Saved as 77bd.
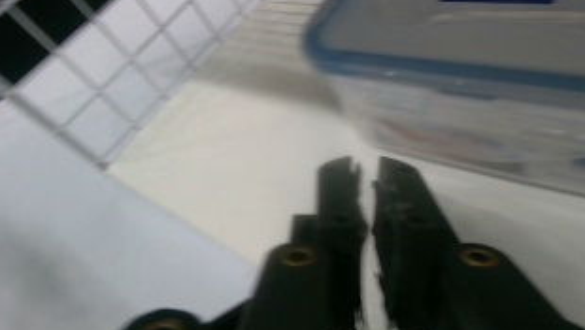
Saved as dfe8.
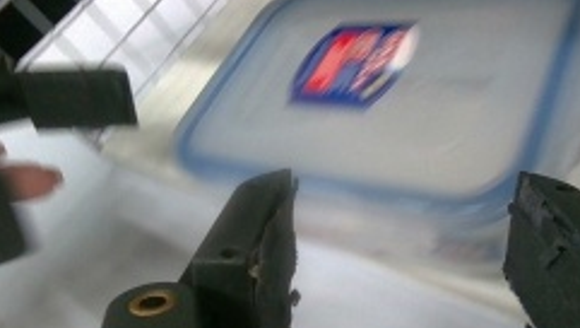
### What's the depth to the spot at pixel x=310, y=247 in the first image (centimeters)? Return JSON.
{"result_cm": 7.4}

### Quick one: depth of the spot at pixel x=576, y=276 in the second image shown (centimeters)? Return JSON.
{"result_cm": 7.3}

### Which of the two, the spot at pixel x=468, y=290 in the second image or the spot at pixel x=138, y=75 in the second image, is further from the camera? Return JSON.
{"result": "spot at pixel x=138, y=75 in the second image"}

